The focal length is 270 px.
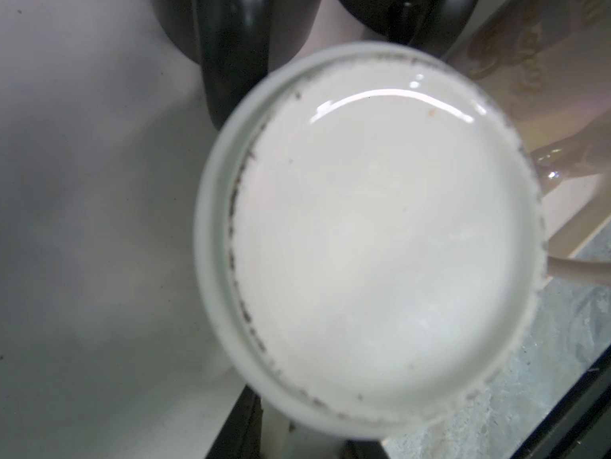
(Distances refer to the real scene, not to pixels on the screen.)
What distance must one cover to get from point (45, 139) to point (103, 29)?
0.171ft

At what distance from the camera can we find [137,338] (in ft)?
0.38

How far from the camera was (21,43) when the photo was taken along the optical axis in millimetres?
112

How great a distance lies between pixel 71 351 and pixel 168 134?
9.8 centimetres

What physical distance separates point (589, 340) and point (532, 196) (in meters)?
0.18

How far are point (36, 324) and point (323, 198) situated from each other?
13.6 cm

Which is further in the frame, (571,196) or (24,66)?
(571,196)

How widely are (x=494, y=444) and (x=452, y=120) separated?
0.604ft

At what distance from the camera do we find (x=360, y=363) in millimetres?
54

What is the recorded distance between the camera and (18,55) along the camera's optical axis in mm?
111

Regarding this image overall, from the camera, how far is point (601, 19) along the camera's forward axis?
0.09 metres

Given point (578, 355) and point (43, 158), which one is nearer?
point (43, 158)

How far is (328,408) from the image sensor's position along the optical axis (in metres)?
0.05

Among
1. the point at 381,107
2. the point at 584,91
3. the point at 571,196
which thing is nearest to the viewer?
the point at 381,107

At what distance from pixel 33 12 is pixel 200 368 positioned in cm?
16.2

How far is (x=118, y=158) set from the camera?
0.386ft

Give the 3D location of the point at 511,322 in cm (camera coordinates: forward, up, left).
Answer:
(6.1, -2.0, -4.6)

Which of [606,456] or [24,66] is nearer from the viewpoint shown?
[24,66]

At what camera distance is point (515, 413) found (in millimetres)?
159

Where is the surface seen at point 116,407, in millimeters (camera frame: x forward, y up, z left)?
(112, -73, 83)

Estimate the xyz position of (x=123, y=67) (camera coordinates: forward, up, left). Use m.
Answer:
(0.120, 0.068, 0.082)

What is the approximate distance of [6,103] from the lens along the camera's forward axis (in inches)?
4.31

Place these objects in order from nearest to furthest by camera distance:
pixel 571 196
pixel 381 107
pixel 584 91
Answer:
pixel 381 107 → pixel 584 91 → pixel 571 196
